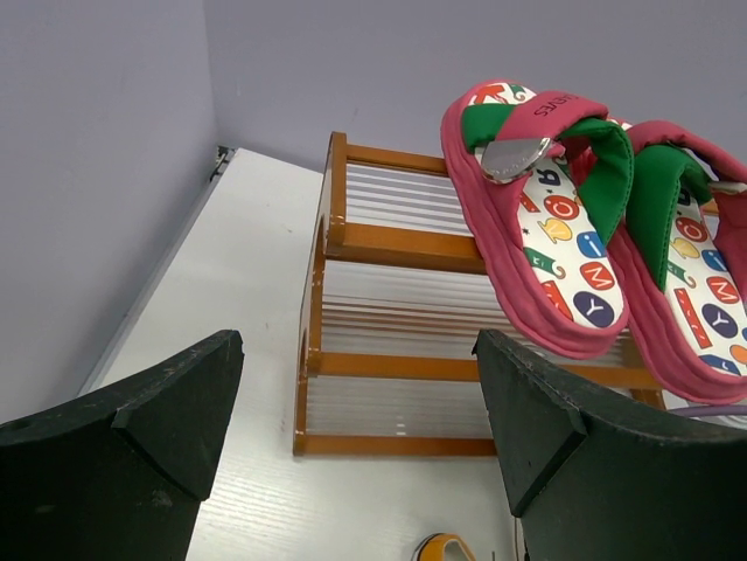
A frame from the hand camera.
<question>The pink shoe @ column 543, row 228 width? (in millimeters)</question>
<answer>Around 105 mm.</answer>
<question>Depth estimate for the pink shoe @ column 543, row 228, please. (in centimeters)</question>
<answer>Around 31.3 cm.</answer>
